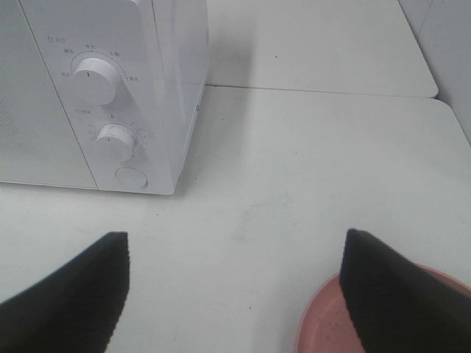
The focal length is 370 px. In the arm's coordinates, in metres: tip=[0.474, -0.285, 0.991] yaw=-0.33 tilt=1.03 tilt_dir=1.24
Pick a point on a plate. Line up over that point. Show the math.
Plate: at (324, 323)
Going straight down, the gripper lands: below the image
Gap right in the image: about 0.092 m
Gap up in the image: about 0.046 m
Image right, in the arm's axes = (cos(yaw), sin(yaw)) = (cos(-0.33), sin(-0.33)) = (0.946, -0.324)
Image up, in the arm's axes = (-sin(yaw), cos(yaw)) = (0.324, 0.946)
Move = gap right * image right + gap up * image up = 0.092 * (0.946, -0.324) + 0.046 * (0.324, 0.946) = (0.102, 0.014) m
Target = tip + move = (0.474, -0.285) + (0.102, 0.014) = (0.576, -0.271) m
Distance to move = sqrt(0.102^2 + 0.014^2) = 0.103 m
Lined up before moving (within 0.02 m)? 0.103 >= 0.02, so no
